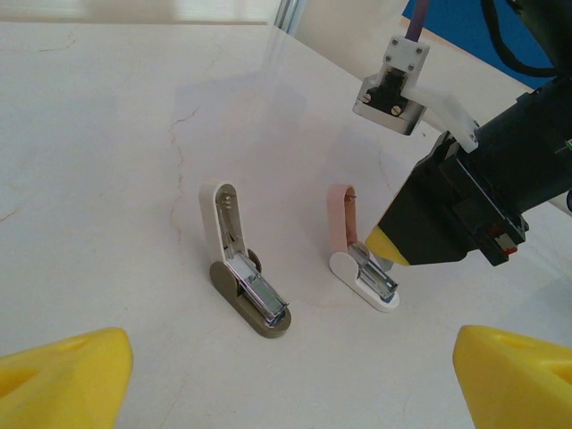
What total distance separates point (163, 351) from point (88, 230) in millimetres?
105

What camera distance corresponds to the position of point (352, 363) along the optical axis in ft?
0.80

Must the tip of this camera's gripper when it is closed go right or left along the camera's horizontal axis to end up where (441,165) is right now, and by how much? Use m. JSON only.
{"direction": "right", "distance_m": 0.080}

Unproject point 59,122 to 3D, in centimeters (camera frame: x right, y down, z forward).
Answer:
(-20.4, -8.2, 31.3)

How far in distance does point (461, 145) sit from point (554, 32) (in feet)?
0.22

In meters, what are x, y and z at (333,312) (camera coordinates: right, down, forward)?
(0.036, 0.075, 0.270)

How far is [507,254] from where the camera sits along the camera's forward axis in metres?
0.19

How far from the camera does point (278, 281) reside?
0.27 metres

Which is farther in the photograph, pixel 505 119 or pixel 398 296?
pixel 398 296

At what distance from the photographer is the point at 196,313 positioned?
0.755 ft

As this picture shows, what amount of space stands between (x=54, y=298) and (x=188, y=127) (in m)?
0.23

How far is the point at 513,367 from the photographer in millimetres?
70

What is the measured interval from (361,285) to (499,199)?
0.430 ft

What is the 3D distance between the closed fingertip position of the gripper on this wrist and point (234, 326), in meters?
0.15

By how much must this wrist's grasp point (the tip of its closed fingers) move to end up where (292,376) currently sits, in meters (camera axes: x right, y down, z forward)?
(0.002, 0.068, 0.129)

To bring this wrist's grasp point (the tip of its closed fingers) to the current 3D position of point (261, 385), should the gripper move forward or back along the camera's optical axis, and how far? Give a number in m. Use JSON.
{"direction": "forward", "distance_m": 0.118}

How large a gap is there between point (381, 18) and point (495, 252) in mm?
655

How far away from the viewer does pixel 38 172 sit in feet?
0.88

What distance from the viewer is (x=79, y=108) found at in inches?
13.30

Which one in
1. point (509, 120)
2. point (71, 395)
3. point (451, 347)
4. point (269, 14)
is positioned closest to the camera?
point (71, 395)

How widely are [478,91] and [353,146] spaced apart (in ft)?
1.10

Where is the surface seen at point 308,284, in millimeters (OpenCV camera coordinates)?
(18, 56, 281)

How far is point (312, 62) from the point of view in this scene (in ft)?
2.23

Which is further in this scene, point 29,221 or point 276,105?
point 276,105

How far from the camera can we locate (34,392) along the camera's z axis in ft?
0.20

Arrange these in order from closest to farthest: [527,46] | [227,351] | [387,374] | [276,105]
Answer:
[227,351]
[387,374]
[276,105]
[527,46]

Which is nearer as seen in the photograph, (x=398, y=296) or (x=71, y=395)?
(x=71, y=395)
